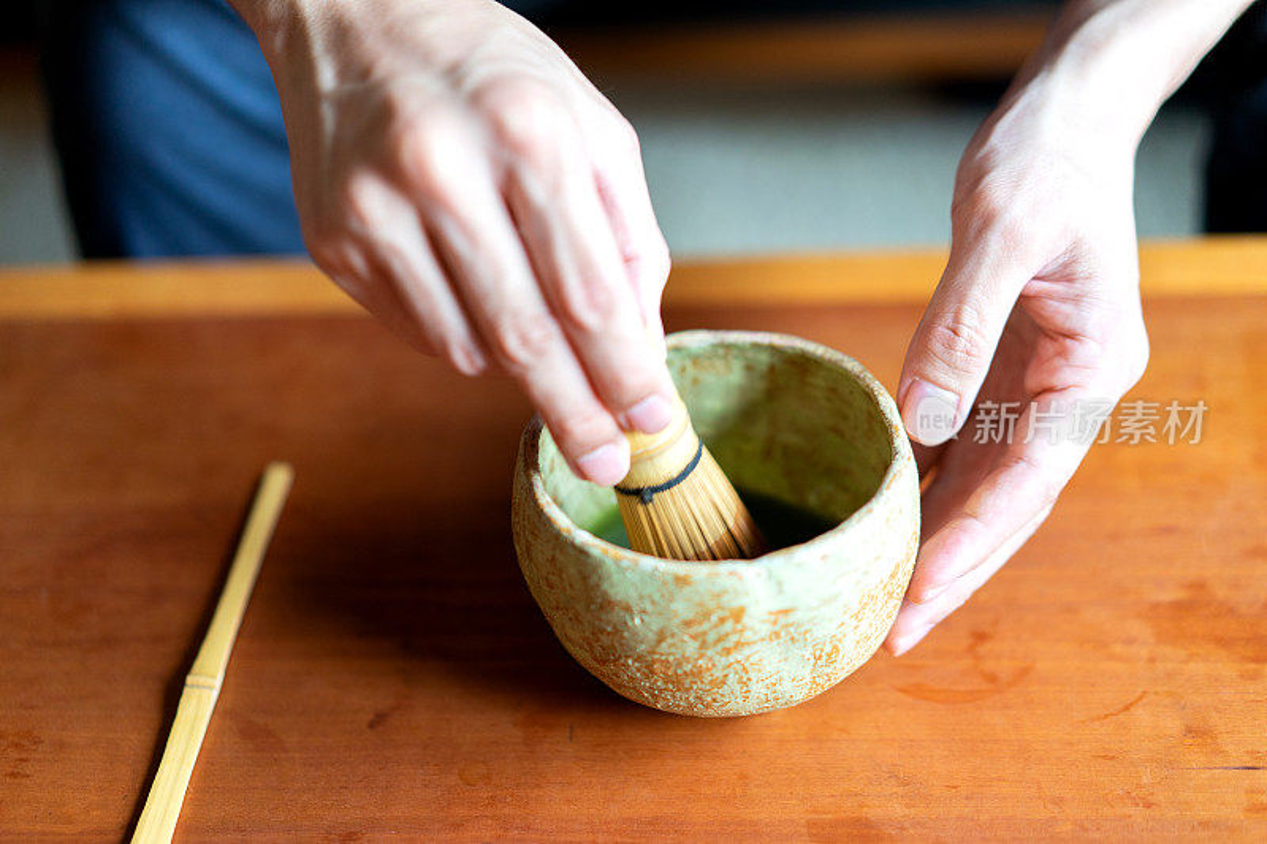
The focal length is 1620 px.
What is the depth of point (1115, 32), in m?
0.607
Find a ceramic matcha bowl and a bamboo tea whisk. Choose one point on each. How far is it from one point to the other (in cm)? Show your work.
Ceramic matcha bowl: at (764, 597), depth ≈ 45.5 cm
Bamboo tea whisk: at (683, 499), depth ≈ 49.5 cm
Offset in the image plane ≈ 3.3 cm
Depth offset = 49.5 - 45.5 = 4.0 cm
Distance = sqrt(offset in the image plane^2 + depth offset^2) = sqrt(3.3^2 + 4.0^2) = 5.2 cm
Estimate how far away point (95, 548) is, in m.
0.602
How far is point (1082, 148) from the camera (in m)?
0.565
